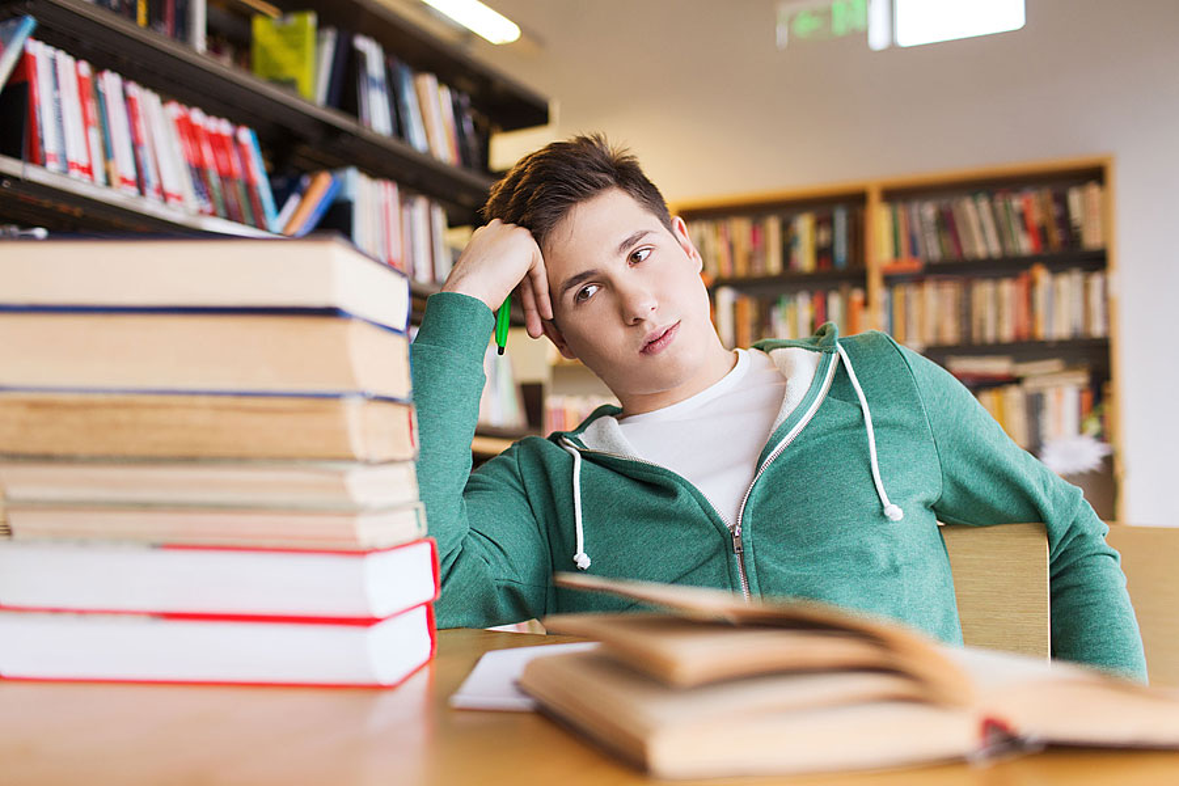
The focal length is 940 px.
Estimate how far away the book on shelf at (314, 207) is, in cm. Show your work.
Edges: (331, 172), (294, 236)
Real size: about 20.1 cm
Size in pixels = sqrt((331 - 294)^2 + (236 - 172)^2) = 74 px
Distance = focal length * real size / size in pixels = 940 * 20.1 / 74 = 255.3 cm
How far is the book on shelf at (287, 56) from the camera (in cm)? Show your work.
Edges: (306, 11), (306, 99)
Real size: about 24.4 cm
Size in pixels = 99 - 11 = 88 px
Distance = focal length * real size / size in pixels = 940 * 24.4 / 88 = 260.6 cm
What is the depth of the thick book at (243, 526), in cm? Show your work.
Edges: (10, 528), (427, 526)
Real size: about 22.7 cm
Size in pixels = sqrt((427 - 10)^2 + (528 - 526)^2) = 417 px
Distance = focal length * real size / size in pixels = 940 * 22.7 / 417 = 51.2 cm
